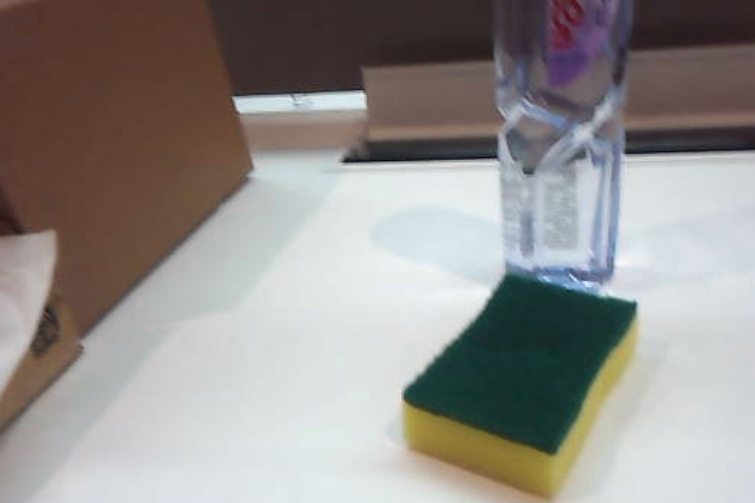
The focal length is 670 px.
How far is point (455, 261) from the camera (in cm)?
42.0
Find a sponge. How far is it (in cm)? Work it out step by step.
Location: (504, 406)
Edge pixels: (456, 339), (595, 414)
Size in the image = √((595 − 456)² + (414 − 339)²) = 158 px
Real size ≈ 6.8 cm
Distance from the camera = focal length × real size ÷ size in the image = 670 × 6.8 ÷ 158 = 28.8 cm
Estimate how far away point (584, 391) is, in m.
0.272
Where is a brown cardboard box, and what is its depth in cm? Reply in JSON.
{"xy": [94, 129], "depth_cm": 38.9}
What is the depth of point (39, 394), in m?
0.350
